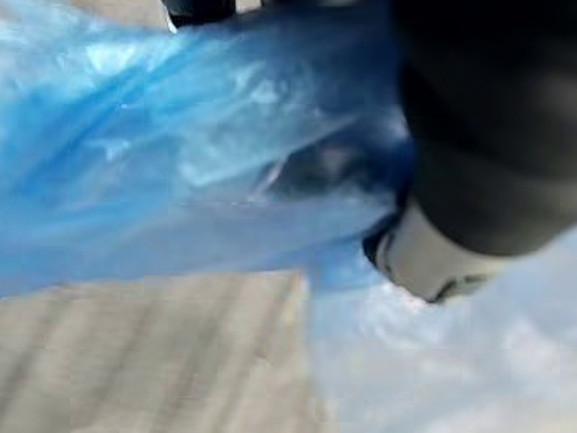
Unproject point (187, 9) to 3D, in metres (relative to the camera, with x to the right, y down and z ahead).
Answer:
(-0.023, -0.048, 0.115)

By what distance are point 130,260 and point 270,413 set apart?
31.85 inches

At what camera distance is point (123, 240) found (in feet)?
0.36

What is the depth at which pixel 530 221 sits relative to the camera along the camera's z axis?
0.07m

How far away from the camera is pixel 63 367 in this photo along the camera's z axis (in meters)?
0.68

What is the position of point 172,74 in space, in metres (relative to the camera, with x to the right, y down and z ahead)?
(-0.020, -0.025, 0.088)

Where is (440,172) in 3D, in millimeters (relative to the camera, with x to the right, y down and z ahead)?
(22, -6, 66)

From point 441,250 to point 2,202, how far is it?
8.5 centimetres

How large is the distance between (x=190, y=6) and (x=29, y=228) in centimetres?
5.8

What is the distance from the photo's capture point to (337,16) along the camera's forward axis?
0.08 m

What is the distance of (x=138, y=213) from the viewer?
0.10m

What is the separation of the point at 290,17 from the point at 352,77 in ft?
0.05

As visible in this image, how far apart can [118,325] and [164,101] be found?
26.23 inches

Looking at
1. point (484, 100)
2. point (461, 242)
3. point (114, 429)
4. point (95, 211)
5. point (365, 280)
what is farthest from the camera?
point (114, 429)

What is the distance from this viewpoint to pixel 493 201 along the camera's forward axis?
64 millimetres

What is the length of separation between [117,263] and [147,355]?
65.6 centimetres

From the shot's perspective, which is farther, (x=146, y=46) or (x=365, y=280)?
(x=365, y=280)

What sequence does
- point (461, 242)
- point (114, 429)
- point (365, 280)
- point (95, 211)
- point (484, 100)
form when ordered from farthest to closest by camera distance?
point (114, 429)
point (365, 280)
point (95, 211)
point (461, 242)
point (484, 100)

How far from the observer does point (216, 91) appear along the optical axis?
8.6cm

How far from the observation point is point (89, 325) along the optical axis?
68.6cm

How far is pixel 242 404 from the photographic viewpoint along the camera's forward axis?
0.83 m

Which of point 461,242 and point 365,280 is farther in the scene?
point 365,280

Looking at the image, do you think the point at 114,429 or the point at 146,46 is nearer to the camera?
the point at 146,46
